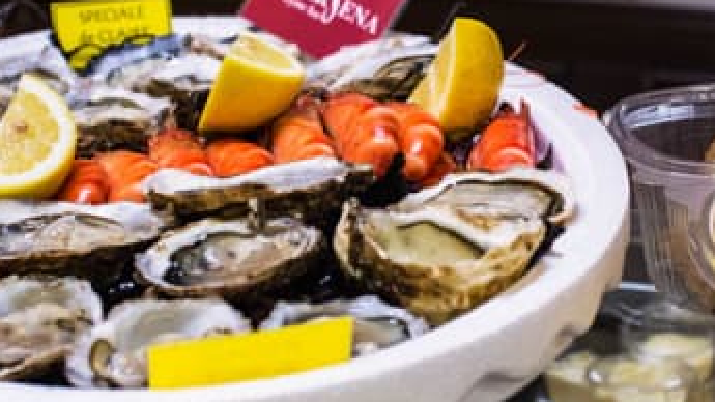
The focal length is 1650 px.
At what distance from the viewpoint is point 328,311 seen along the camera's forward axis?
0.90m

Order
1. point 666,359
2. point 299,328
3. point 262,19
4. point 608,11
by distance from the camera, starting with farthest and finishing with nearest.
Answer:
point 608,11 → point 262,19 → point 666,359 → point 299,328

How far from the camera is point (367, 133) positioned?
1075 millimetres

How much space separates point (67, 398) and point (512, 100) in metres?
0.49

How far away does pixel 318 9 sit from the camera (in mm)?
1375

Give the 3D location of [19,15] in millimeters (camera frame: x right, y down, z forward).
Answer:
(-292, -161, 1448)

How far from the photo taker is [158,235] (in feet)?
3.21

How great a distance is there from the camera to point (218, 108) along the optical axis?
44.9 inches

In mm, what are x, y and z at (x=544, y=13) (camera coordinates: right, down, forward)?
(298, -300, 2622)

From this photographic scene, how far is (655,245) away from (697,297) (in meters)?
0.05

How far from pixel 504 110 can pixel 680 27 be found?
4.83ft

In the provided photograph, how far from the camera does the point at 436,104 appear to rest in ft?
3.71

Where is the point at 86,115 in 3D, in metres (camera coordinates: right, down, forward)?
(-0.19, -0.06, 1.18)

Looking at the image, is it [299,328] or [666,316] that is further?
[666,316]

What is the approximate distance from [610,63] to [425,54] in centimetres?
144

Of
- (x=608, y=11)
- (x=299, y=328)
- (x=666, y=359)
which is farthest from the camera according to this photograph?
(x=608, y=11)

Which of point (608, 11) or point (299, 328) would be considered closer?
point (299, 328)

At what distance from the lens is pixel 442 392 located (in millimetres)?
831

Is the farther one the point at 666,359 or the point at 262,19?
the point at 262,19

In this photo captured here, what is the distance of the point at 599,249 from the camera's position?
3.01ft

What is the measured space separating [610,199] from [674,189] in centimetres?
15

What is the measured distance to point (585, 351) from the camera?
109cm

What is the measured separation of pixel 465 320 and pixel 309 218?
0.16 m
